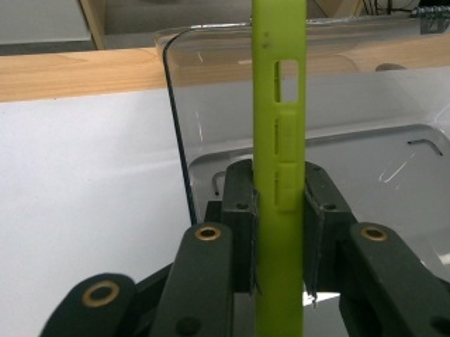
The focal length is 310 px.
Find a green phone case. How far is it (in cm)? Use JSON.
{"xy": [279, 169], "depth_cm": 9.1}
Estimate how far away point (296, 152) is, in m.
0.090
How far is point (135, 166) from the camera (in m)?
0.218
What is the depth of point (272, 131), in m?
0.089
